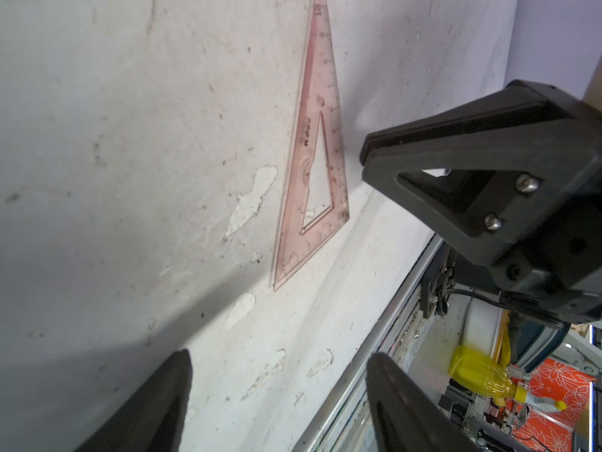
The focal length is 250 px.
Between the point at x=226, y=359 and the point at x=15, y=318, the one more in the foreground is the point at x=15, y=318.
Looking at the point at x=535, y=172 and the point at x=158, y=146, what sits nearer the lens is the point at x=158, y=146.
The direct distance between the point at x=283, y=61 and the point at x=158, y=146 works out to 6cm.
Relative to the camera, the point at x=283, y=61 sits at a depth of 10cm.
The point at x=427, y=164 is at a depth of 12cm.
Along the camera's viewing axis, the point at x=108, y=270 is 7cm out.
